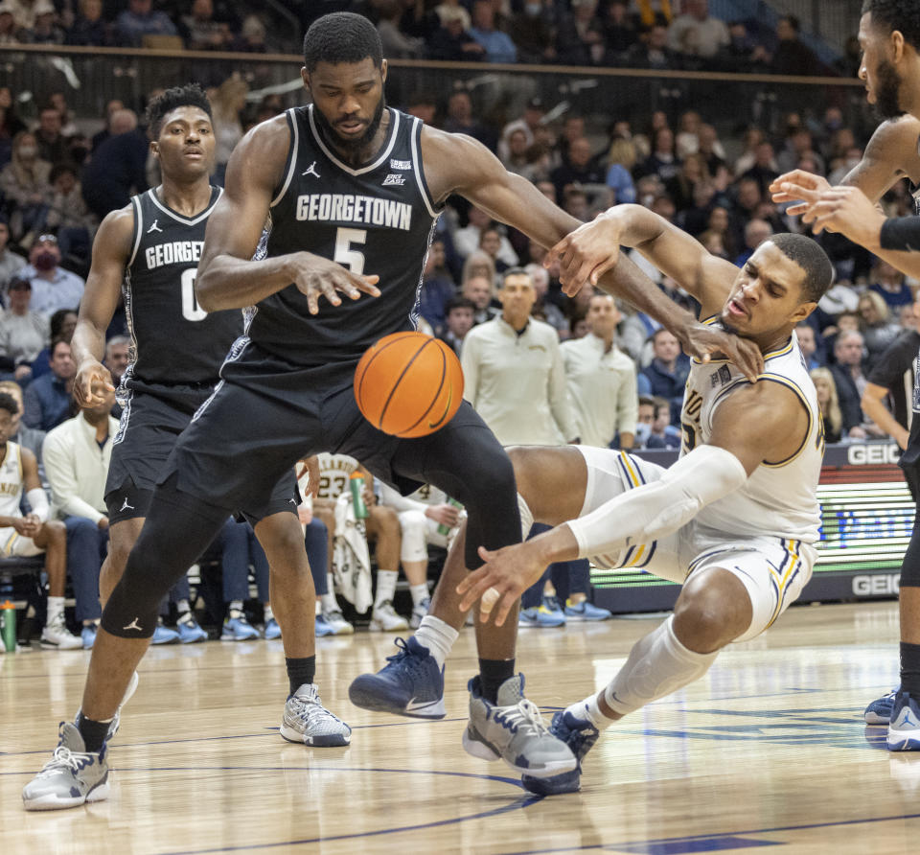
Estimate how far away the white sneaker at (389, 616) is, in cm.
993.8
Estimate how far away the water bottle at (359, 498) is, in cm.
988.3
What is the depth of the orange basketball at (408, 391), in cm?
385.7
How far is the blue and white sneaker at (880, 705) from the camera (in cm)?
517.2
